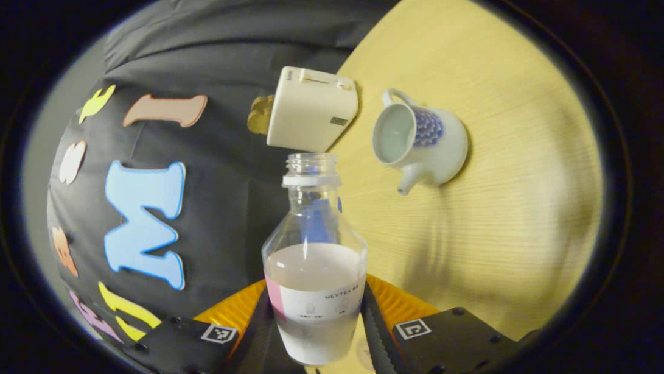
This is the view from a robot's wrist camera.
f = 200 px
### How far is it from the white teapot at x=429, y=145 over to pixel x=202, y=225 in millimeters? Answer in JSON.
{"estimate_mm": 494}

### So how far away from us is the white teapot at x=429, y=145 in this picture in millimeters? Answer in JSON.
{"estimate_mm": 147}

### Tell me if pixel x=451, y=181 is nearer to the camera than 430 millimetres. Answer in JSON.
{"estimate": true}

